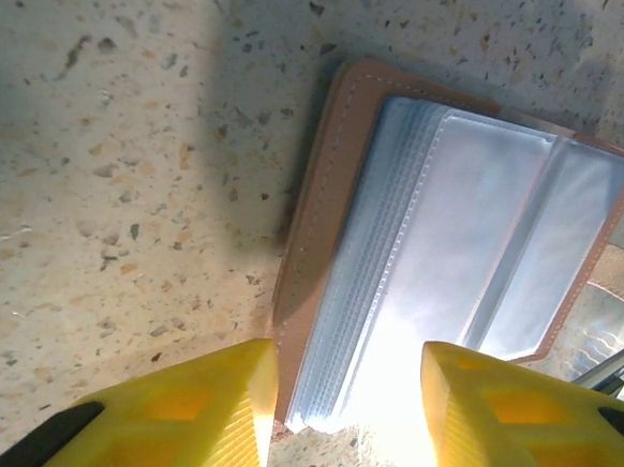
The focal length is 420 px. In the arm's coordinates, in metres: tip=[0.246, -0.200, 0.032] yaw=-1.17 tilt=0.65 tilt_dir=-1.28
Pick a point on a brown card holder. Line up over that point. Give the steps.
Brown card holder: pixel (362, 84)
Going straight down, the gripper lands at: (318, 329)
Gap right in the picture ≈ 0.015 m
Gap up in the picture ≈ 0.057 m
Picture right, in the arm's axes = (cos(yaw), sin(yaw)) = (cos(-1.17), sin(-1.17)) = (0.390, -0.921)
Picture up, in the arm's axes = (-sin(yaw), cos(yaw)) = (0.921, 0.390)
Move = gap right × picture right + gap up × picture up = 0.015 × (0.390, -0.921) + 0.057 × (0.921, 0.390) = (0.058, 0.008) m
Target = tip + move = (0.246, -0.200) + (0.058, 0.008) = (0.304, -0.192) m
Distance to move = √(0.058² + 0.008²) = 0.059 m
Lined up before moving (within 0.02 m)? 0.059 ≥ 0.02, so no
